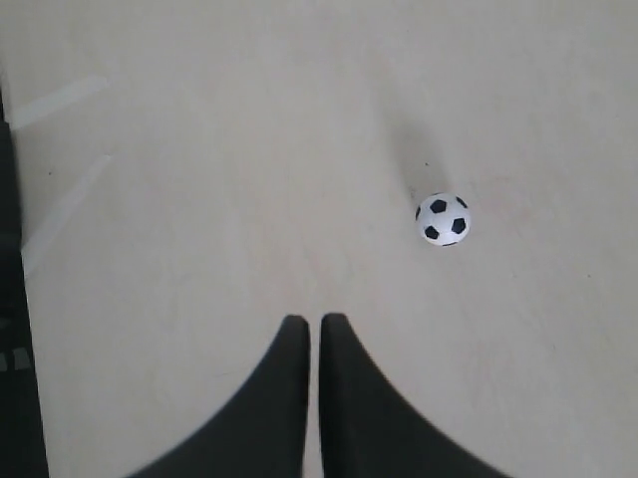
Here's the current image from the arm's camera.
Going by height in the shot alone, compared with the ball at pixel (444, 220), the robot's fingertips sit lower.
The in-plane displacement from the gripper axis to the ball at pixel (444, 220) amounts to 3.3 in to the right and 1.5 in down.
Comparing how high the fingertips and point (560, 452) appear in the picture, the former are higher.
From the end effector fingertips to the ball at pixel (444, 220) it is 8.2 in.
